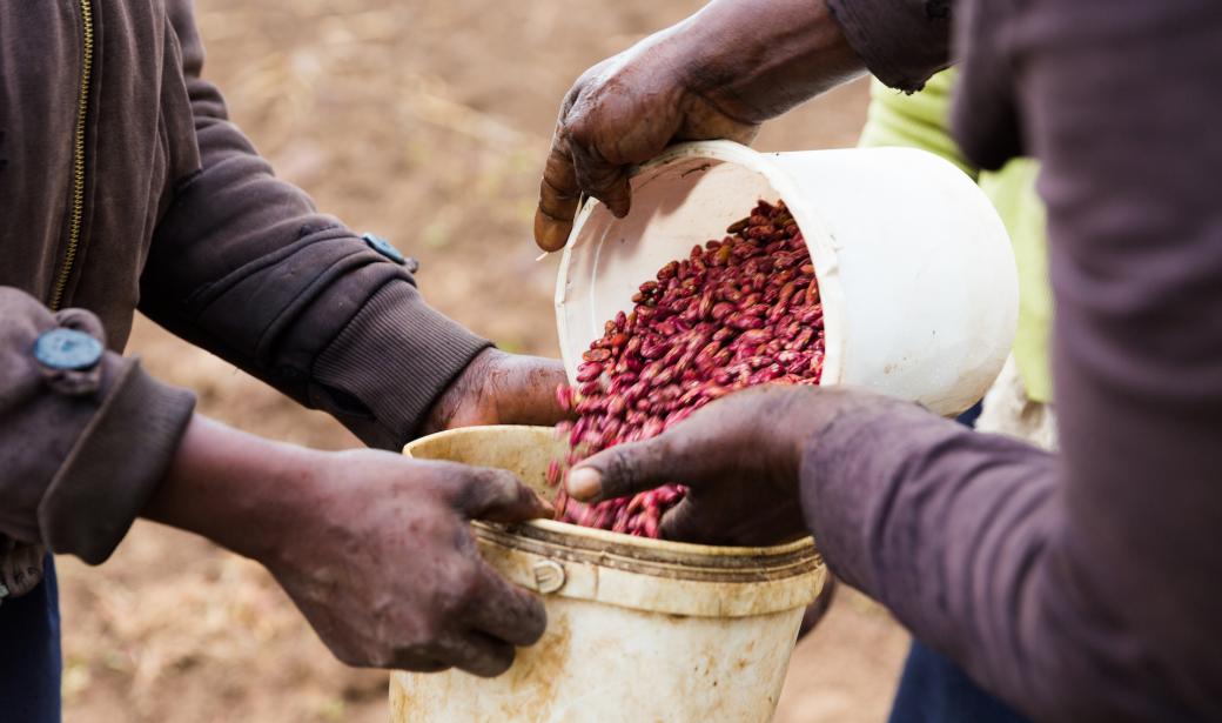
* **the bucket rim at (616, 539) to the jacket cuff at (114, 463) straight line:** 22.0 cm.
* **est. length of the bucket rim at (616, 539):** 19.1 cm.
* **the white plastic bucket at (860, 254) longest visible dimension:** 22.0 cm.
